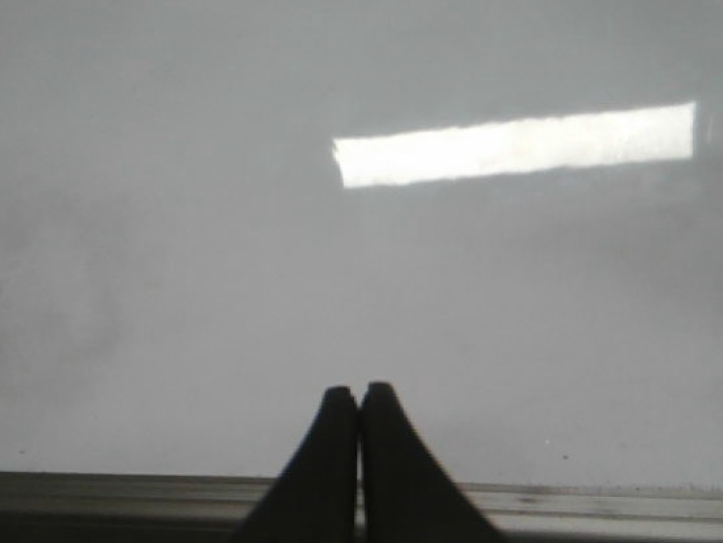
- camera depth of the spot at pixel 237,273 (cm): 31.0
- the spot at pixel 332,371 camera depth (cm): 28.7
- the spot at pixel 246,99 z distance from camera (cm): 34.1
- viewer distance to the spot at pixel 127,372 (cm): 30.4
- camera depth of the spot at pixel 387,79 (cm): 33.0
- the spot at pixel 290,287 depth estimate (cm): 30.3
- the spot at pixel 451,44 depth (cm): 33.0
